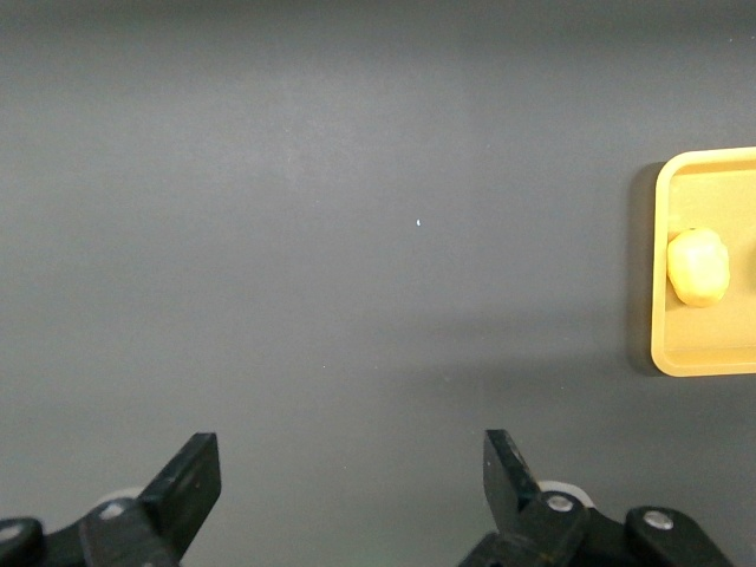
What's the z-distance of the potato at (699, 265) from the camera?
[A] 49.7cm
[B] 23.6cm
A
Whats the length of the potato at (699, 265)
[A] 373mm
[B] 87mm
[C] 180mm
B
